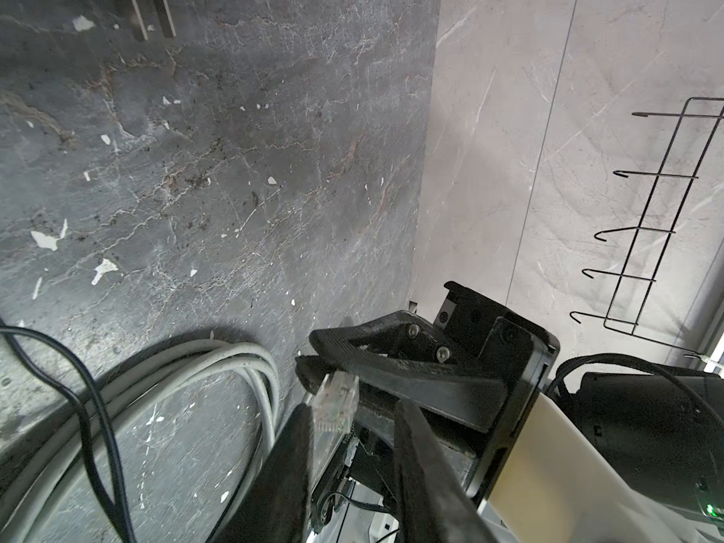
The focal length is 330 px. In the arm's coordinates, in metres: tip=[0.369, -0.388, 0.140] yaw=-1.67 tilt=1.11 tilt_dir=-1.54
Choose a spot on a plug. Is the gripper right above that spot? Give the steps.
Plug: at (335, 404)
Going straight down, the gripper lands at: (99, 311)
Gap right in the image ≈ 0.003 m
Gap up in the image ≈ 0.000 m
Image right, in the arm's axes = (cos(yaw), sin(yaw)) = (cos(-1.67), sin(-1.67)) = (-0.099, -0.995)
Image up, in the arm's axes = (-sin(yaw), cos(yaw)) = (0.995, -0.099)
Move = gap right · image right + gap up · image up = 0.003 · (-0.099, -0.995) + 0.000 · (0.995, -0.099) = (0.000, -0.003) m
New position = tip + move = (0.369, -0.388) + (0.000, -0.003) = (0.369, -0.391) m
Distance to move = √(0.000² + (-0.003)²) = 0.003 m
Lined up (within 0.02 m)? 0.003 < 0.02, so yes
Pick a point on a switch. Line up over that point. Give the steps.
Switch: at (335, 466)
Going straight down, the gripper lands at: (99, 311)
Gap right in the image ≈ 0.205 m
Gap up in the image ≈ -0.341 m
Image right, in the arm's axes = (cos(yaw), sin(yaw)) = (cos(-1.67), sin(-1.67)) = (-0.099, -0.995)
Image up, in the arm's axes = (-sin(yaw), cos(yaw)) = (0.995, -0.099)
Move = gap right · image right + gap up · image up = 0.205 · (-0.099, -0.995) + (-0.341) · (0.995, -0.099) = (-0.360, -0.170) m
New position = tip + move = (0.369, -0.388) + (-0.360, -0.170) = (0.009, -0.558) m
Distance to move = √((-0.360)² + (-0.170)²) = 0.398 m
Lined up before moving (within 0.02 m)? 0.398 ≥ 0.02, so no
